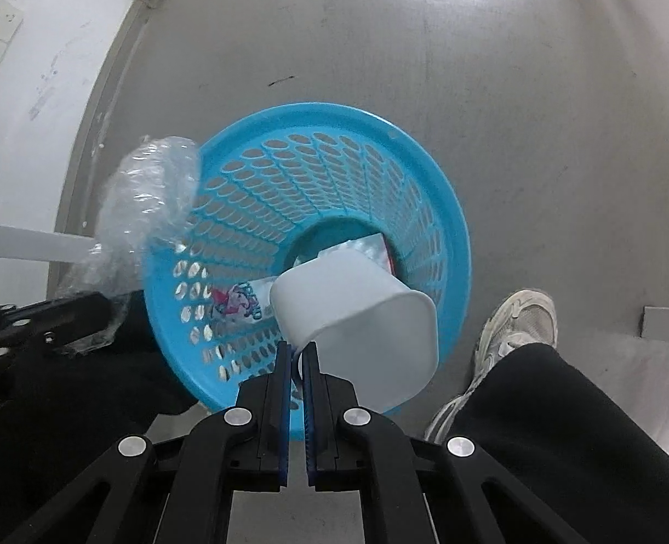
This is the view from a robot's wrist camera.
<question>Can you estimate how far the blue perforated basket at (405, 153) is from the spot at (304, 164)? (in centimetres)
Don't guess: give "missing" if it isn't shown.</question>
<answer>12.8 centimetres</answer>
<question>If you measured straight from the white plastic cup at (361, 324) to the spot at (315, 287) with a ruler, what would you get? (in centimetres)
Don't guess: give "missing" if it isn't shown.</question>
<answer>2.9 centimetres</answer>
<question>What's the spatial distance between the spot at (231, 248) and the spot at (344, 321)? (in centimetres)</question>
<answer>27.6 centimetres</answer>
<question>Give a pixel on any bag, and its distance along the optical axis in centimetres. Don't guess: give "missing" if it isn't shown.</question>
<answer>(142, 204), 14.1 centimetres</answer>
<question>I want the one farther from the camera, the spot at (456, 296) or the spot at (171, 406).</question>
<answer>the spot at (171, 406)</answer>
